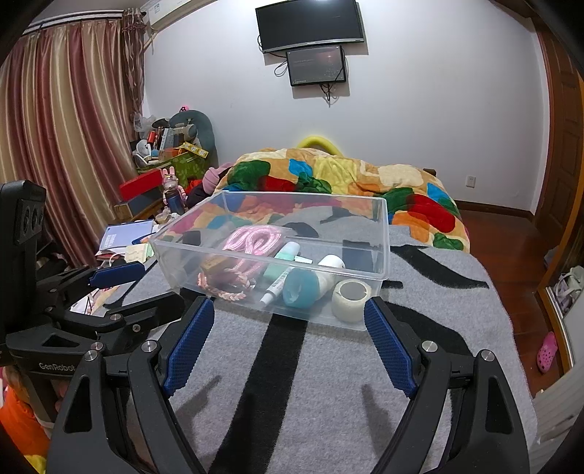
Prompt: Of the spot @ (277, 286) and the point at (434, 142), which has the smaller depth? Answer in JSON.
Response: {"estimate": "spot @ (277, 286)"}

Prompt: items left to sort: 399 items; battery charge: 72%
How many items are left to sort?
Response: There are 399 items left to sort.

Prompt: How far does the white tape roll @ (350, 299) lie from the point of view of this shot, in centimeters? A rough figure will do. Answer in JSON.
Response: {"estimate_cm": 17}

Prompt: How far from the camera would you say the colourful quilt @ (329, 171) is, in centimeters? A rough figure will do. Answer in JSON.
Response: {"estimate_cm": 82}

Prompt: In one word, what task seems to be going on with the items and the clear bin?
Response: sorting

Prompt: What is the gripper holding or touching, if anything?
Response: nothing

Prompt: So how far away from us is the spot @ (281, 261) in this picture, in centimeters? A rough figure will do. Answer in JSON.
Response: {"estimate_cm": 18}

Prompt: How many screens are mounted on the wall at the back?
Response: two

